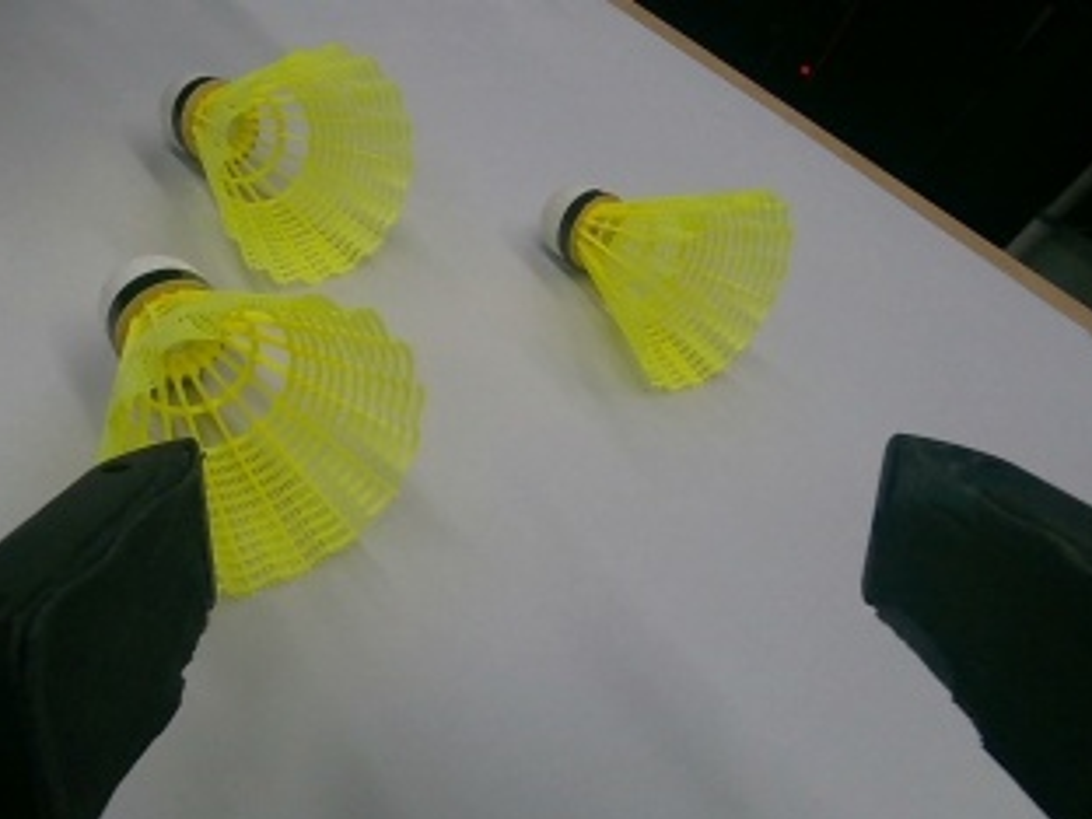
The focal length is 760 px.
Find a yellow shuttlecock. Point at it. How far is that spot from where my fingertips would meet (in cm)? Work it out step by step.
Where the fingertips would meet: at (534, 464), depth ≈ 11.2 cm
Yellow shuttlecock: at (684, 257), depth ≈ 24.7 cm
Ahead = object depth - fingertip depth = 24.7 - 11.2 = 13.5 cm
Right of the fingertips ≈ 5.9 cm
Down from the fingertips ≈ -5.9 cm
Distance = √(ahead² + right² + down²) = √(13.5² + 5.9² + (-5.9)²) = 15.9 cm
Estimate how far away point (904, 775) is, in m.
0.173
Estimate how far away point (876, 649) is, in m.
0.196
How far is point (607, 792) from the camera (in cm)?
15.0
